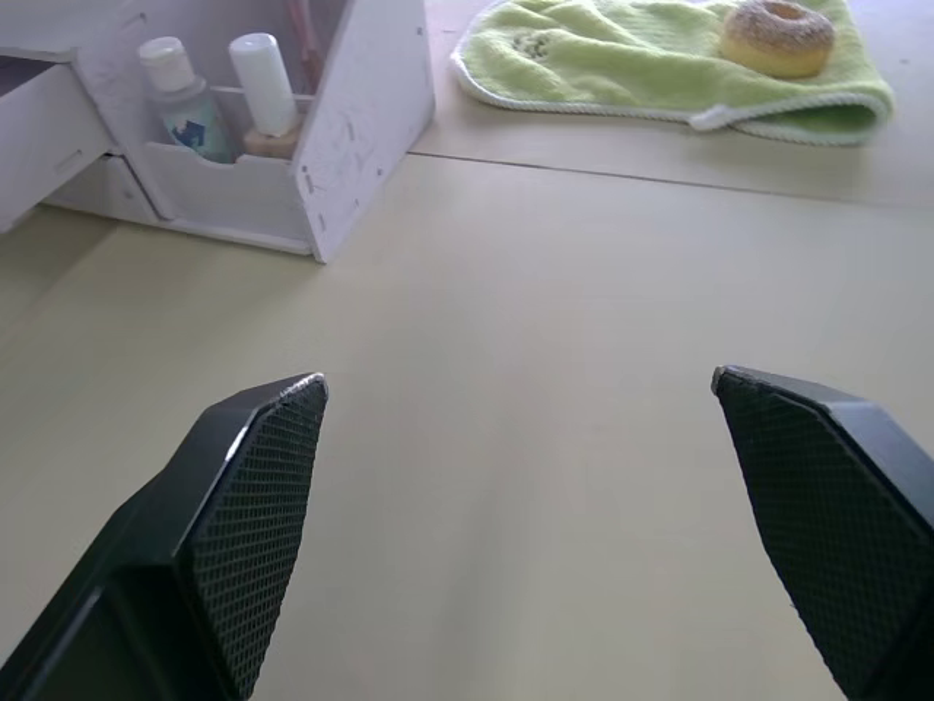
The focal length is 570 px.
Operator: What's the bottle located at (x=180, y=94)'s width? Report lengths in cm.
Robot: 2.9 centimetres
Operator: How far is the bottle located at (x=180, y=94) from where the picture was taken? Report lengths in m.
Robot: 0.306 metres
